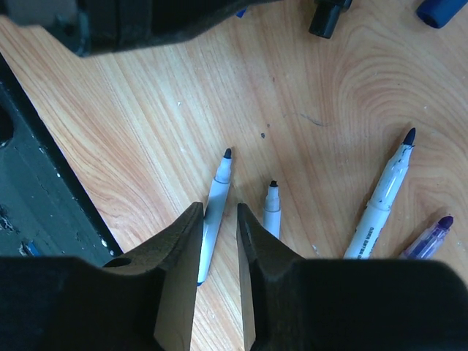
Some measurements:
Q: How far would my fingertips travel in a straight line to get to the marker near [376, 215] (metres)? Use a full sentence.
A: Distance from the claw tips to the marker near [376, 215] is estimated at 0.074m.
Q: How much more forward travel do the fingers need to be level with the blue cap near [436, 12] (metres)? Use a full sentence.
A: The along-axis distance from the fingertips to the blue cap near [436, 12] works out to 0.021m.
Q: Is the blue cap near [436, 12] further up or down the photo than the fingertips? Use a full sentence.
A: The blue cap near [436, 12] is further up in the photo.
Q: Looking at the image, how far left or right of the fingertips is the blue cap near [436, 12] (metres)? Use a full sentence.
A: I need to move sideways to line up with the blue cap near [436, 12], and the move is 0.075m to the right.
